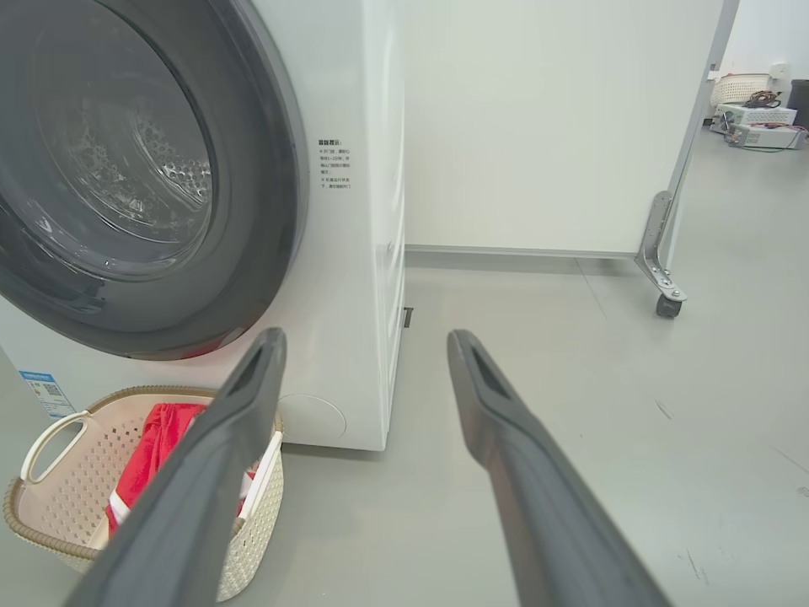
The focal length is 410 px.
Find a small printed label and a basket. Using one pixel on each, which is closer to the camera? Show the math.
Small printed label: at (41, 382), depth ≈ 65.9 cm
Basket: at (52, 507), depth ≈ 49.2 cm
Comparison: 49.2 < 65.9
Closer to the camera: basket
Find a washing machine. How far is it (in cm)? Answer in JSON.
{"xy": [146, 144], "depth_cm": 44.3}
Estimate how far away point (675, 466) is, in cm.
59.0
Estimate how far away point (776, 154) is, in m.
1.949
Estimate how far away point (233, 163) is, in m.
0.366
